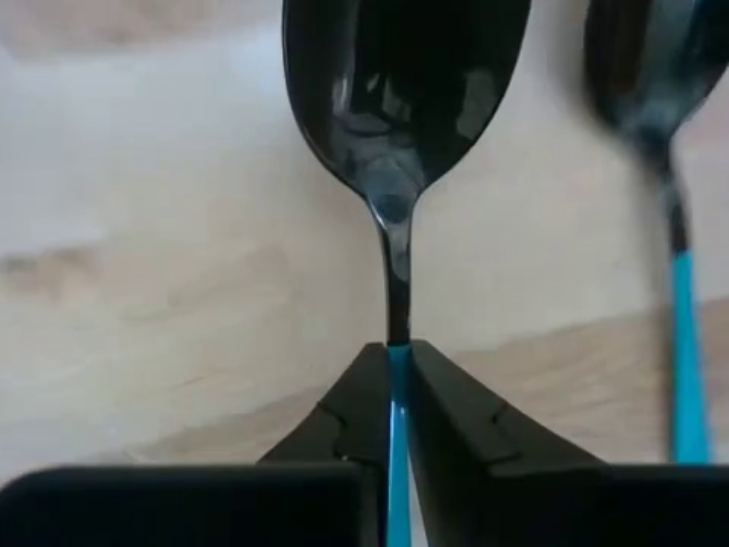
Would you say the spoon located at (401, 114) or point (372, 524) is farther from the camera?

My answer is the spoon located at (401, 114).

